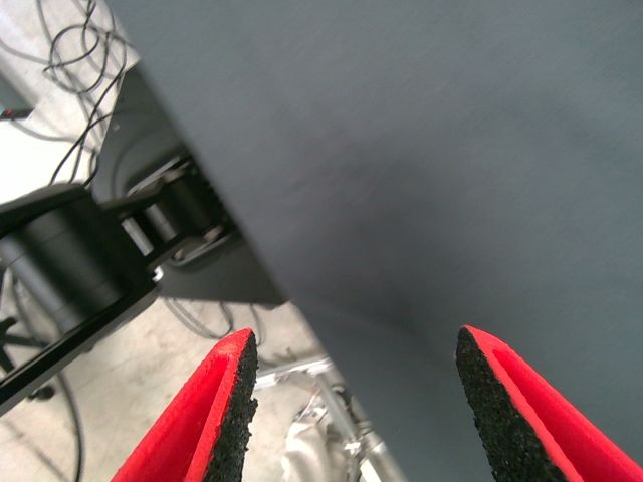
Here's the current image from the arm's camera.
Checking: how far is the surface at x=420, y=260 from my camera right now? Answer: 21.7 cm.
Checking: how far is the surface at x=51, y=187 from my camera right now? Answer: 43.5 cm.
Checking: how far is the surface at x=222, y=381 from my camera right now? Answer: 7.5 cm.
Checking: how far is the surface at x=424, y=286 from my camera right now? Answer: 22.3 cm.
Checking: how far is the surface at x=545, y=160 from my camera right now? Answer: 18.3 cm.
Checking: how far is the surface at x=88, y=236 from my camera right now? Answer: 44.5 cm.
